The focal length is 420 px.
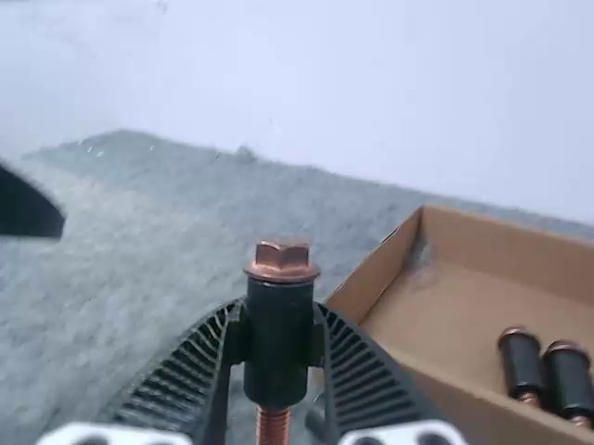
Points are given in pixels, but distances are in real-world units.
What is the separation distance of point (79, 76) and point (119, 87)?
0.329 feet

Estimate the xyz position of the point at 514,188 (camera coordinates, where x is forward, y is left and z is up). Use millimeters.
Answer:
(407, -201, 33)

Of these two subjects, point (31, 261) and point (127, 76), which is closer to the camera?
point (31, 261)

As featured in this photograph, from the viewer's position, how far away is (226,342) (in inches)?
4.12

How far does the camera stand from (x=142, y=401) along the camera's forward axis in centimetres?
8.0

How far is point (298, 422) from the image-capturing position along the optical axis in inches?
7.63

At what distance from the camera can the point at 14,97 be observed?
2.703ft

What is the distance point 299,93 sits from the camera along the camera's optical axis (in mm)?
491

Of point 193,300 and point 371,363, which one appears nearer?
point 371,363

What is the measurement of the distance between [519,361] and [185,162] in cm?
44.9

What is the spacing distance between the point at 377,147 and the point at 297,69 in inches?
5.10

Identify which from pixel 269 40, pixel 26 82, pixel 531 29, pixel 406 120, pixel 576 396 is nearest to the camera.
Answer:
pixel 576 396

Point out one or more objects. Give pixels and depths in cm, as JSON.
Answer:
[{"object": "cardboard box", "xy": [370, 279], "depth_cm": 25.4}, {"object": "black sleeve", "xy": [279, 344], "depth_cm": 11.1}]

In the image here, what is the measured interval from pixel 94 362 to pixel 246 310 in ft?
0.515

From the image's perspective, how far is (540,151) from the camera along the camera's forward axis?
38.4 cm

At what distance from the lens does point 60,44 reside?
0.688 m

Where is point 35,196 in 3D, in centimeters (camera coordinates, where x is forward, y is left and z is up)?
(14.9, 9.6, 1.0)

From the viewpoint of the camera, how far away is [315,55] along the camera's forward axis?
464mm
